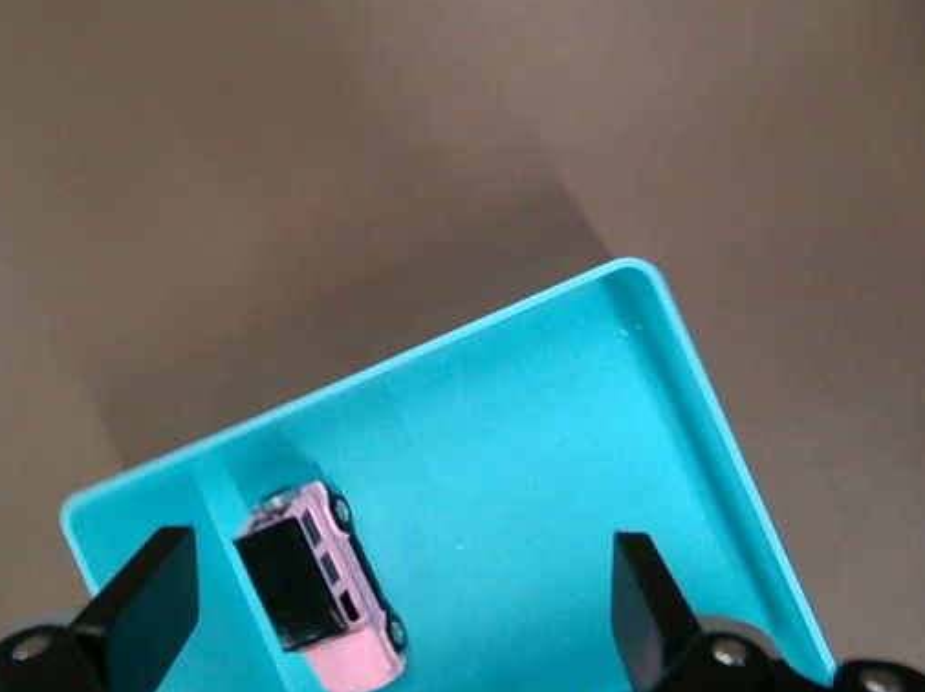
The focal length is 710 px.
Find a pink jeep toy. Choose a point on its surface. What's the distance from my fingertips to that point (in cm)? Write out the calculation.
Where the fingertips would meet: pixel (410, 546), depth ≈ 16.4 cm
Pink jeep toy: pixel (299, 550), depth ≈ 38.5 cm
Ahead = object depth − fingertip depth = 38.5 − 16.4 = 22.1 cm
Right of the fingertips ≈ -7.5 cm
Down from the fingertips ≈ 8.3 cm
Total distance = √(ahead² + right² + down²) = √(22.1² + (-7.5)² + 8.3²) = 24.8 cm
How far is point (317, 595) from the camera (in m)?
0.386
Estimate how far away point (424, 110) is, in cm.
41.6
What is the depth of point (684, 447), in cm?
39.7
